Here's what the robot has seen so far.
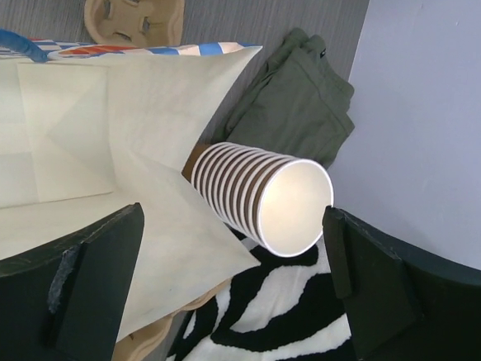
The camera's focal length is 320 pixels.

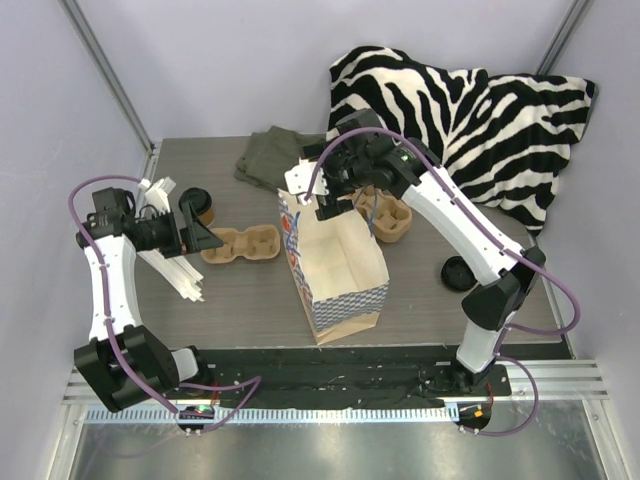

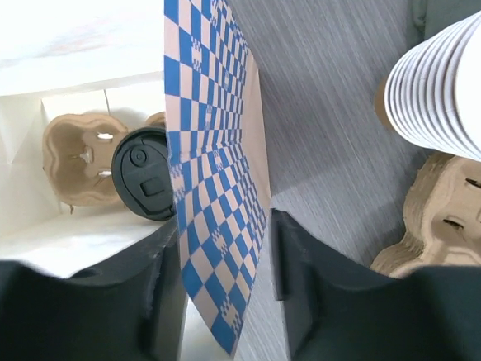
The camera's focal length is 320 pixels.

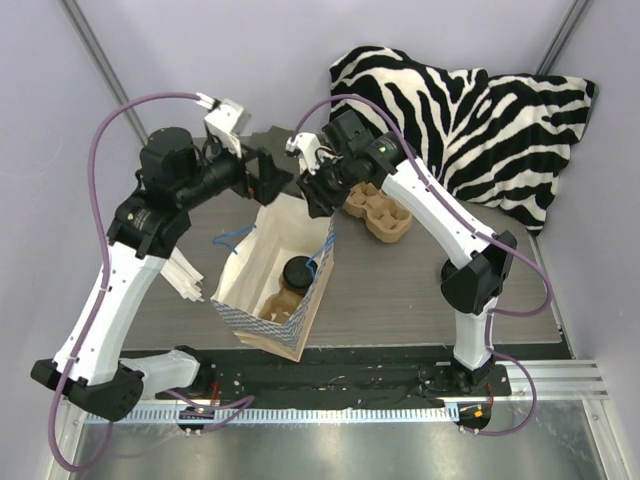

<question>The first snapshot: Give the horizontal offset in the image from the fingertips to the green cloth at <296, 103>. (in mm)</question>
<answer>Estimate: 92mm to the right.</answer>
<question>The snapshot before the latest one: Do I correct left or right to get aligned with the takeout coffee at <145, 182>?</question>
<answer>Confirmed: left.</answer>
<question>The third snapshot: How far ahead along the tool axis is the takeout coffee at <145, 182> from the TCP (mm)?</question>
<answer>Roughly 98mm ahead of the tips.</answer>
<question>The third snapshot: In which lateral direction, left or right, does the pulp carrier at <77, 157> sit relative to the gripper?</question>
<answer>Going by the photo, left.</answer>
